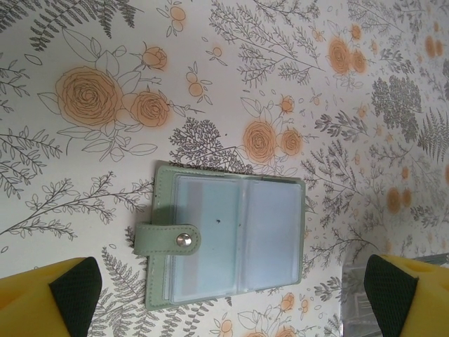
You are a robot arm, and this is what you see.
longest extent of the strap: 4.4 centimetres
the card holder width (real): 9.9 centimetres
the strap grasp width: 2.1 centimetres
